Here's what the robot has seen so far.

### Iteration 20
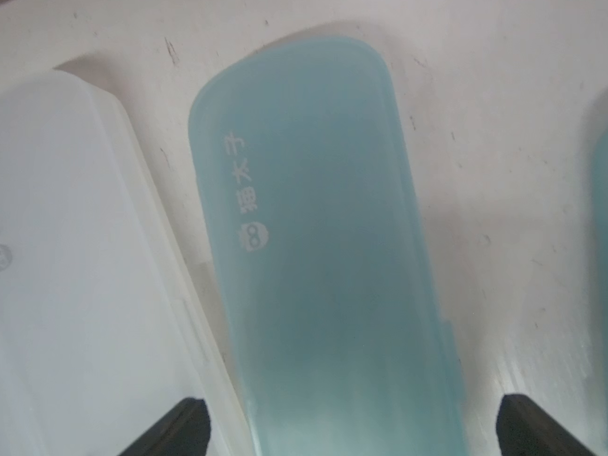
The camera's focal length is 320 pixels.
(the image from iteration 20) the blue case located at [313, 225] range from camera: 4 inches.

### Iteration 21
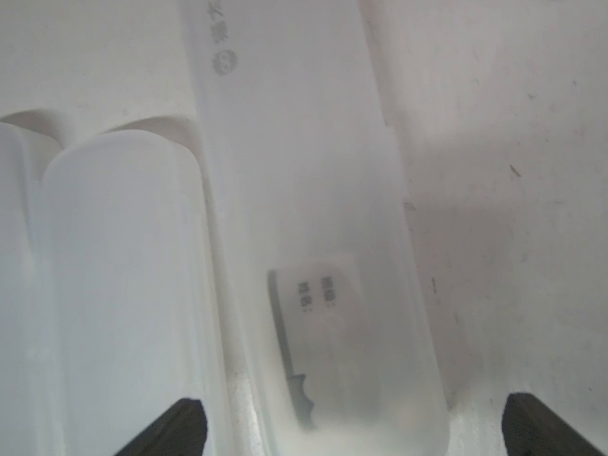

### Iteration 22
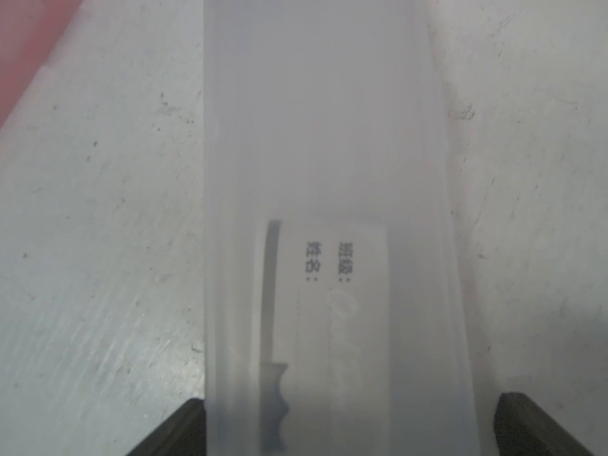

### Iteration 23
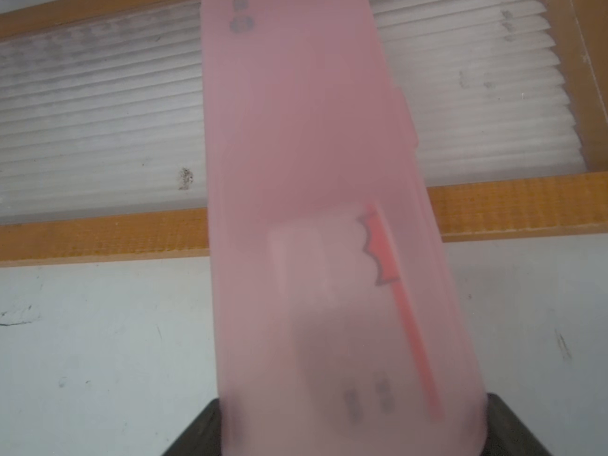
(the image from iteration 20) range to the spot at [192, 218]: 5 inches.
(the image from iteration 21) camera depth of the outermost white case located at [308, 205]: 5 inches.
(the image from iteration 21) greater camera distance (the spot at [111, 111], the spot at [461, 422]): The spot at [111, 111].
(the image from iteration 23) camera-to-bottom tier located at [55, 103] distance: 8 inches.
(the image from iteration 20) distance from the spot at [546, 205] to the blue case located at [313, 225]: 3 inches.
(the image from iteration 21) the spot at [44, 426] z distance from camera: 7 inches.
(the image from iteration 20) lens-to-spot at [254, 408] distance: 5 inches.
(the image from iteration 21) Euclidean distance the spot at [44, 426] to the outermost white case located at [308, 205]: 7 inches.
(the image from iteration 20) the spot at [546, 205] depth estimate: 4 inches.
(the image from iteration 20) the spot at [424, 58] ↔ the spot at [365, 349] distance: 4 inches.
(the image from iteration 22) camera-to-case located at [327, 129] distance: 4 inches.
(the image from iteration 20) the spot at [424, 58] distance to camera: 4 inches.
